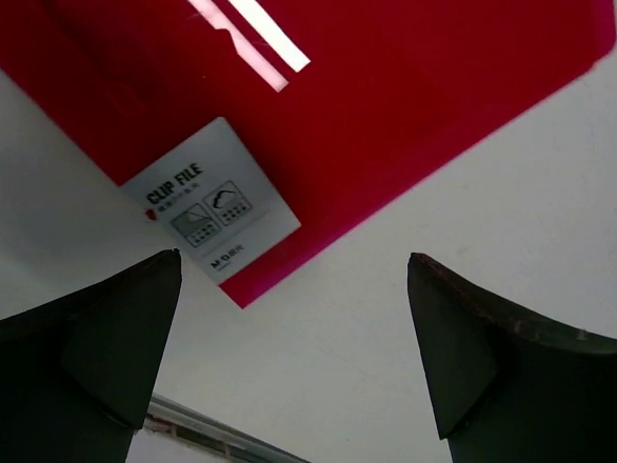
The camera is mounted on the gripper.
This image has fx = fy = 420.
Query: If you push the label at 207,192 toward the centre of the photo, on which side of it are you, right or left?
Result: Left
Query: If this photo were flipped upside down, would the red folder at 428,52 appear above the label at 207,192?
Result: No
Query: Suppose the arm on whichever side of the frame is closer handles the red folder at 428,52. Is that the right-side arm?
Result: Yes
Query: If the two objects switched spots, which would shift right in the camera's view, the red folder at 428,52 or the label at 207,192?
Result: The label
